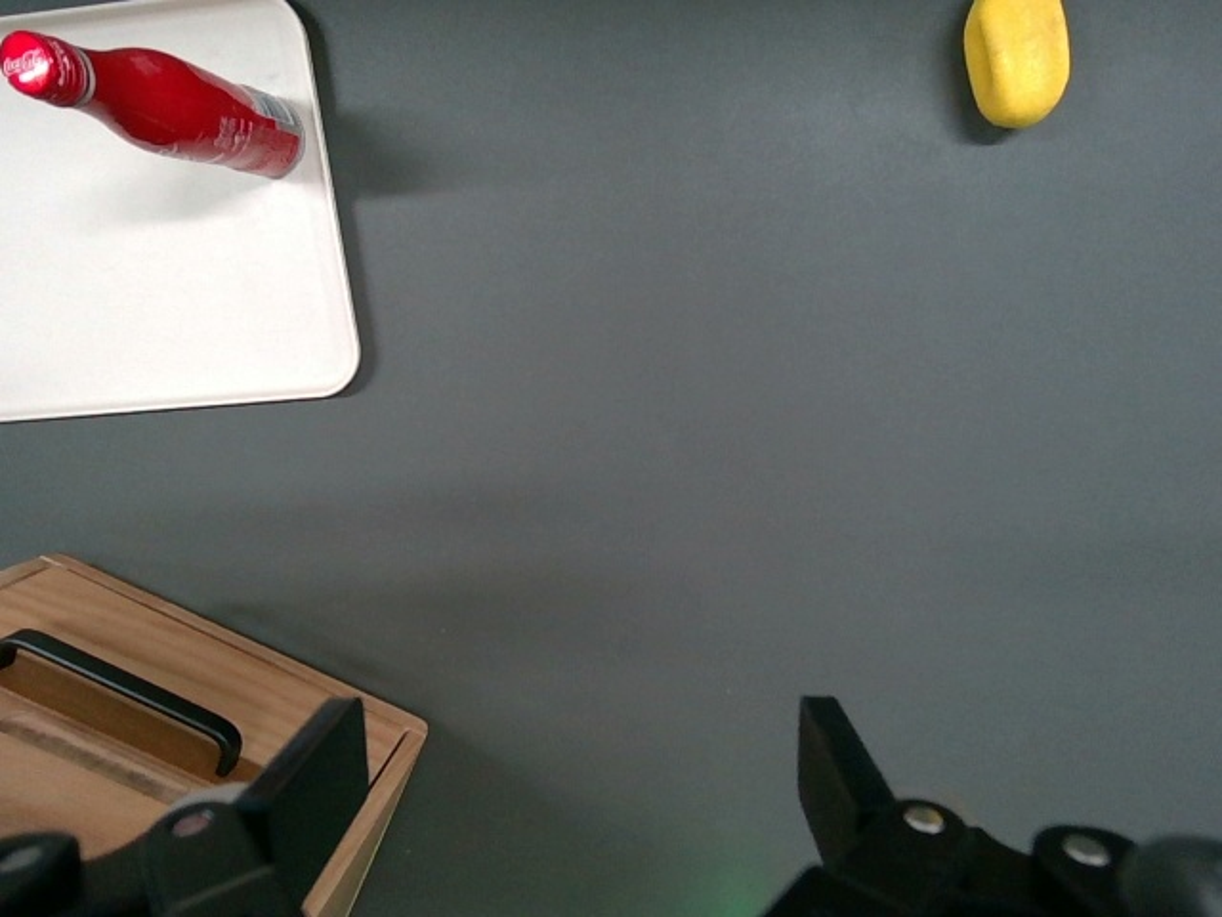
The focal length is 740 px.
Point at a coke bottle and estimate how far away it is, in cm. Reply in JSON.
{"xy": [176, 109], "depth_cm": 38.0}
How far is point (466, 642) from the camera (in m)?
0.582
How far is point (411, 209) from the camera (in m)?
0.499
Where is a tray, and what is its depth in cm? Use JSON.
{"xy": [167, 285], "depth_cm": 52.5}
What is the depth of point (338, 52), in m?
0.477
